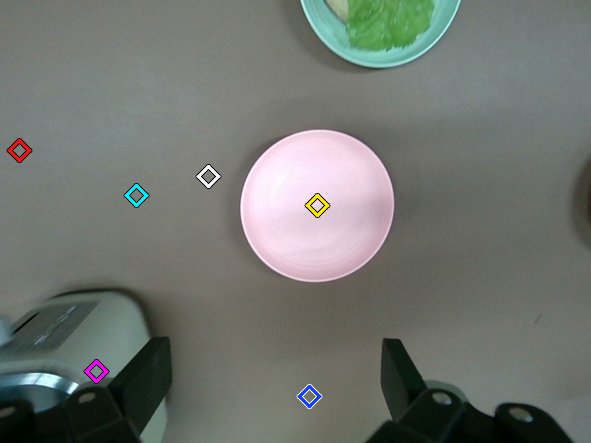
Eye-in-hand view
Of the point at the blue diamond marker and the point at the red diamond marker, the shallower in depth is the point at the red diamond marker.
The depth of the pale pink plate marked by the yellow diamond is 485mm.
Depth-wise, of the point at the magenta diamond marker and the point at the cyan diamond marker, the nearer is the point at the magenta diamond marker.
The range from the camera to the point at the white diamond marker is 463mm.
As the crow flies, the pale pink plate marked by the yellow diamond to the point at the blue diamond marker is 311mm.
